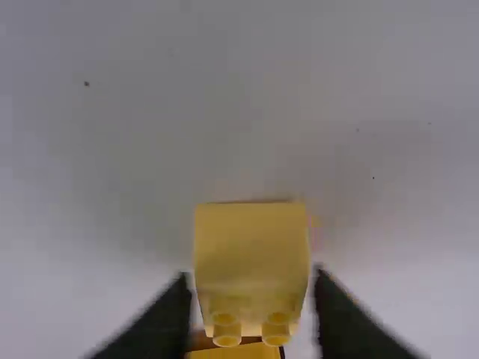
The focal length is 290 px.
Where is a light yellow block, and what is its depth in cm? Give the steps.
Position in the image: (251, 250)
Opposite edges: (194, 273), (307, 273)
Span in the image = 307 - 194 = 113 px
Real span ≈ 3.1 cm
Depth = focal length * real span / span in the image = 290 * 3.1 / 113 = 8.0 cm
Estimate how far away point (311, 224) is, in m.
0.098
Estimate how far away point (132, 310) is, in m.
0.068
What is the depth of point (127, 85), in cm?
6.3
